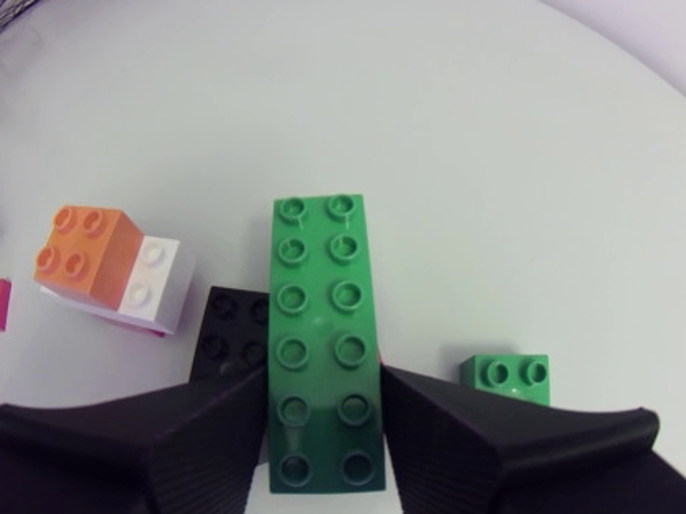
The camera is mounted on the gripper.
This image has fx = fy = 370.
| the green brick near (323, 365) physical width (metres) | 0.03 |
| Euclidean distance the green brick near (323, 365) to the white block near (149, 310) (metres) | 0.06 |
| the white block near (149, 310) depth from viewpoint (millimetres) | 118 |
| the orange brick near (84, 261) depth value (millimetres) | 100 |
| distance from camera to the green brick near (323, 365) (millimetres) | 99 |
